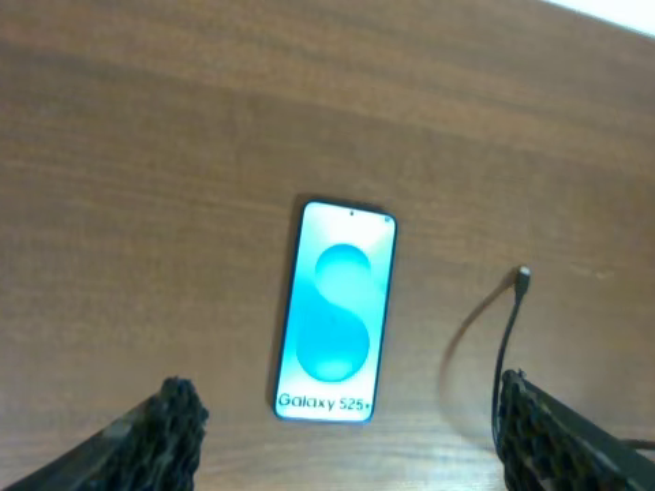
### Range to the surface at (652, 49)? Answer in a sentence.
The camera sees the surface at (652, 49) at a depth of 17.2 in.

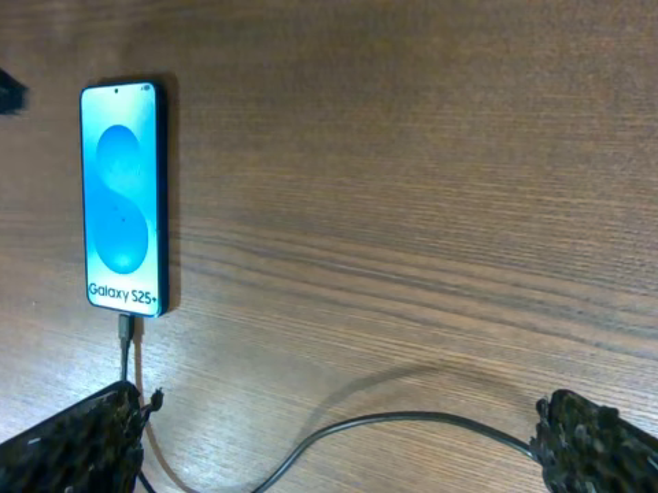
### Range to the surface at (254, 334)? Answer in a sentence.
The camera sees the surface at (254, 334) at a depth of 11.3 in.

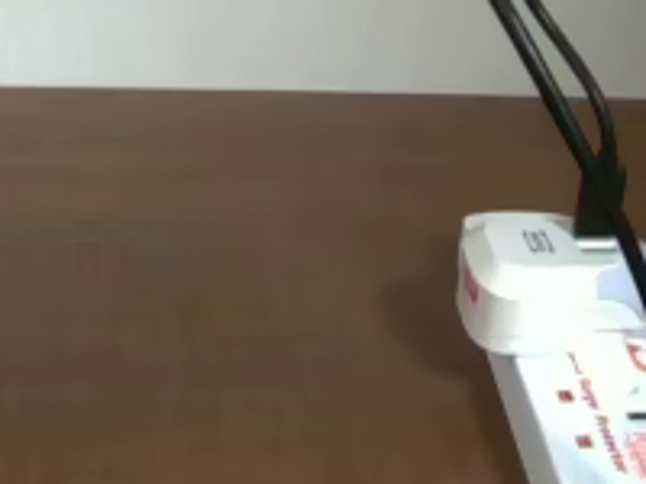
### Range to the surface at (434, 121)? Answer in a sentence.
The camera sees the surface at (434, 121) at a depth of 23.8 in.

